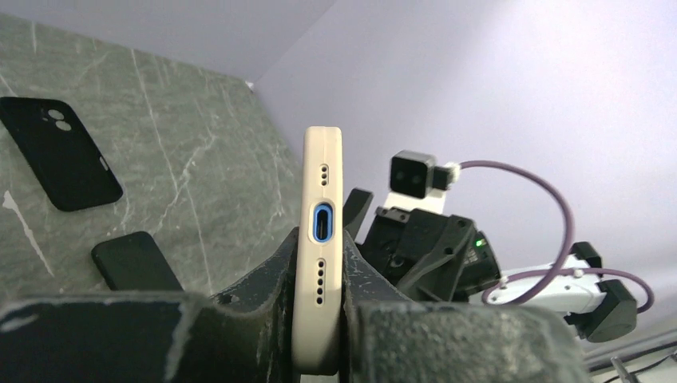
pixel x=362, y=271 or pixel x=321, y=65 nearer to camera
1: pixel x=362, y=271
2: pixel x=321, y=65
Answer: 1
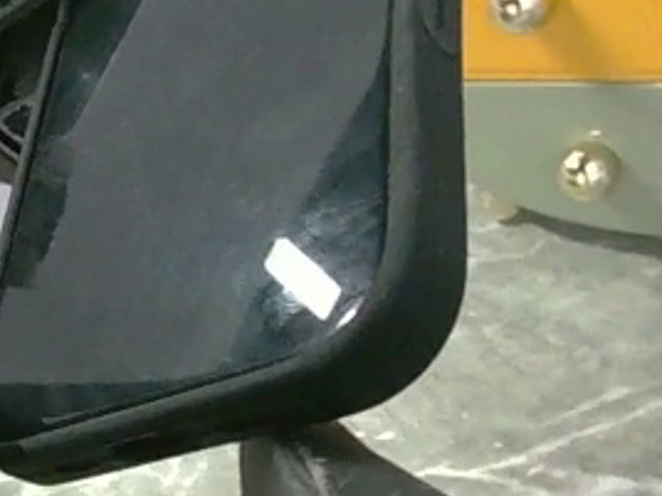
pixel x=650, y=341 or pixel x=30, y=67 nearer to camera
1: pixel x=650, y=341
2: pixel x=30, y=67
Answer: 2
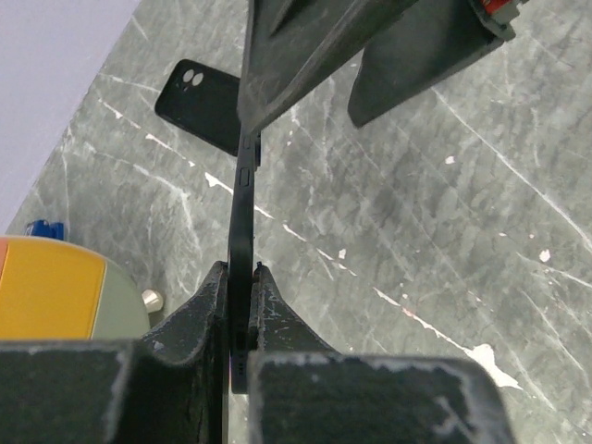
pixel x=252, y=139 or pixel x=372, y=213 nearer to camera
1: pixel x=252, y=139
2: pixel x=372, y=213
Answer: 1
